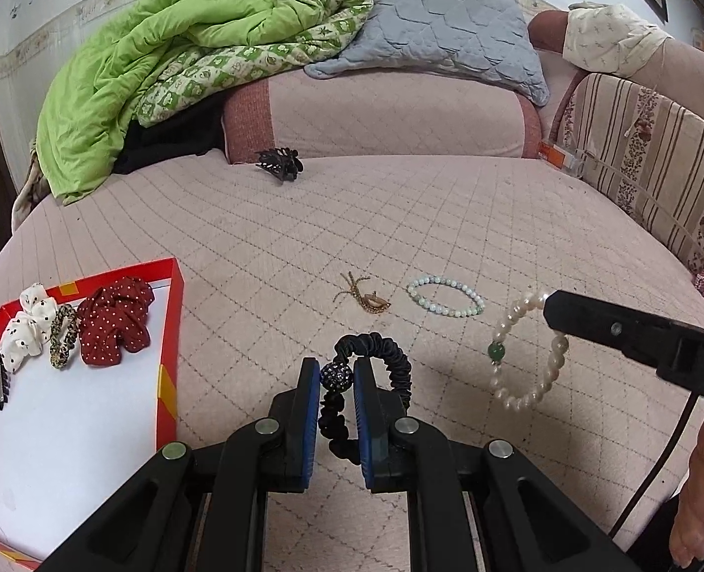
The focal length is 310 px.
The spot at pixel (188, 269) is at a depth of 0.28 metres.
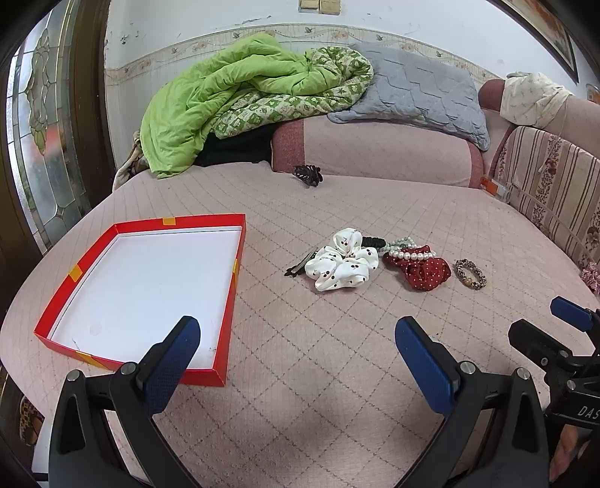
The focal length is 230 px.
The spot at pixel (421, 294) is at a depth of 0.26 metres.
